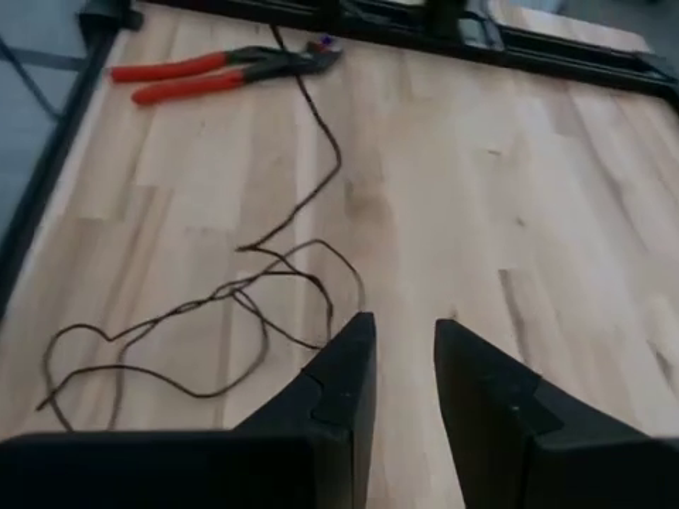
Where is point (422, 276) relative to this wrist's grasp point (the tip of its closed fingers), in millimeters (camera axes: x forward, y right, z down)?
(270, 52, -1)

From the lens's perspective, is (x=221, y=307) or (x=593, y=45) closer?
(x=221, y=307)

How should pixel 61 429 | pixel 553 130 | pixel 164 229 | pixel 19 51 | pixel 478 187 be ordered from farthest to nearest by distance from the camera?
pixel 19 51
pixel 553 130
pixel 478 187
pixel 164 229
pixel 61 429

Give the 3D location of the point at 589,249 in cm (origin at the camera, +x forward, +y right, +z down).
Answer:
(43.5, 24.5, -0.5)

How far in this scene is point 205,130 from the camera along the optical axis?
42.5 centimetres

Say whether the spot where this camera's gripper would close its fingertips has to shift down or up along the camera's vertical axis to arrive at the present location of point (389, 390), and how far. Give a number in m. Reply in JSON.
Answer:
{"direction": "down", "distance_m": 0.076}

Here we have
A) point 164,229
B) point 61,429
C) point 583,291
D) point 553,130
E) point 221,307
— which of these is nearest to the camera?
point 61,429

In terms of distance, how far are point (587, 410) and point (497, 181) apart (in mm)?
433

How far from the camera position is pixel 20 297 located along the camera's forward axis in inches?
12.09

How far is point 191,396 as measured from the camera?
0.292 m

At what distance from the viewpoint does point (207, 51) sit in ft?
1.608

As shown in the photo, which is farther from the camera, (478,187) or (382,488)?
(478,187)

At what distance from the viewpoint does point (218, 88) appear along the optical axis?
0.455 meters

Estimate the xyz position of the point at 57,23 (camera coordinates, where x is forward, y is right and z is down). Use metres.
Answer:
(1.606, -0.960, -0.789)

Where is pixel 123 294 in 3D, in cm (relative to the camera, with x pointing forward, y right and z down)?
(32.1, -14.8, 2.8)

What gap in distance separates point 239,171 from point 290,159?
0.049m

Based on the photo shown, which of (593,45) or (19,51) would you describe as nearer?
(593,45)

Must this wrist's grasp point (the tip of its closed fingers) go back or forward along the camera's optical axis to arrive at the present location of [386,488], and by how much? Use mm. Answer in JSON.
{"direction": "forward", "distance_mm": 173}

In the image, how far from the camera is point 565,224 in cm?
44.9

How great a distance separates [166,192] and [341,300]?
0.167 metres

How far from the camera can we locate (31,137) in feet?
4.336

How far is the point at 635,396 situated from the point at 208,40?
53.4 cm

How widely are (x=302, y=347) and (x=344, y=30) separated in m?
0.405

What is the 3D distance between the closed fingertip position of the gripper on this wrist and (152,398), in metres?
0.232

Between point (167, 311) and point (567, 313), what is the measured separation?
1.059ft

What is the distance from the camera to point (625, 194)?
496 millimetres

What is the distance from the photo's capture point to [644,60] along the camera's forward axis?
0.653 meters
